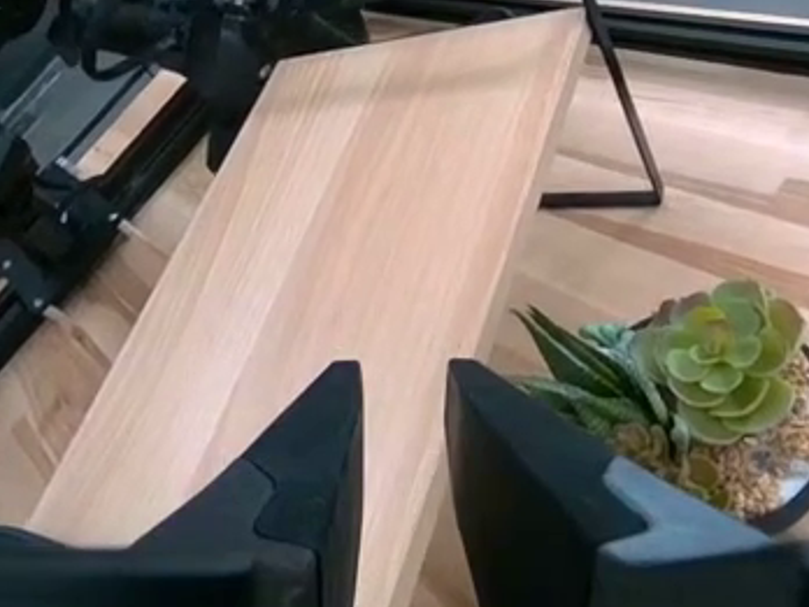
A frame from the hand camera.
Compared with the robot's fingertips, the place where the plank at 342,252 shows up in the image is higher.
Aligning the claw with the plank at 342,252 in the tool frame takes 10 millimeters to the left and 60 millimeters down.
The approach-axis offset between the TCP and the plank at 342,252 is 230 millimeters.
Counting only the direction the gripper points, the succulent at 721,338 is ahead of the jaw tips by 179 millimeters.
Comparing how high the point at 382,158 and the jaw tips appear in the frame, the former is higher.
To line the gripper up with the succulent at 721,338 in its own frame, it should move 144 millimeters to the right and 79 millimeters down.
